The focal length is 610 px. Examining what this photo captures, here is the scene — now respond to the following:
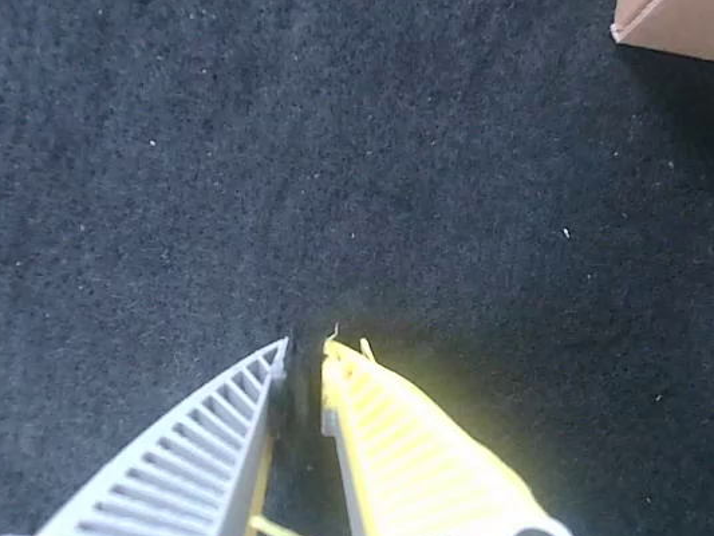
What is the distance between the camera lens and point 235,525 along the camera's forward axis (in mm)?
93

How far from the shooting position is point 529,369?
15.3cm

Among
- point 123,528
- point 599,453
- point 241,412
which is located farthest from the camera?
point 599,453

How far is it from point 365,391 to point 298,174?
66mm

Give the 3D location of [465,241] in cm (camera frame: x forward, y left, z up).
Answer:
(15.6, -2.8, 0.7)

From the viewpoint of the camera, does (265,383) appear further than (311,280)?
No

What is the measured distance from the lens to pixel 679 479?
0.496ft

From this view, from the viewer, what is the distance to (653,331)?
0.154 m

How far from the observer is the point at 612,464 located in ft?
0.497

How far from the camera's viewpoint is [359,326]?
15.4 cm

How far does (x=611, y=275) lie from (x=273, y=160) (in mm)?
91

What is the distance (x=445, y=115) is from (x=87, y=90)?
0.094 m

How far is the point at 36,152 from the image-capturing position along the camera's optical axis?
0.520 feet

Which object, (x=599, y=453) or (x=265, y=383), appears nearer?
(x=265, y=383)

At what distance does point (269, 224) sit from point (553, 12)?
0.093 metres

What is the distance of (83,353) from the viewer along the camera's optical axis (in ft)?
0.506

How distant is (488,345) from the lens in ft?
0.504

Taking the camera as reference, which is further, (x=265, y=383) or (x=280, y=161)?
(x=280, y=161)

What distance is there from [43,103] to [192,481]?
0.115m

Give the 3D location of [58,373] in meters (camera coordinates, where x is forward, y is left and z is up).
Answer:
(0.154, 0.075, -0.026)

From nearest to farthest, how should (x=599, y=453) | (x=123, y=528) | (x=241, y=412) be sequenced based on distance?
(x=123, y=528)
(x=241, y=412)
(x=599, y=453)

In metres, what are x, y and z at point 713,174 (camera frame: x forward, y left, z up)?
(0.157, -0.092, 0.024)

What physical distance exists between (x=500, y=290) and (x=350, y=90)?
0.213 feet
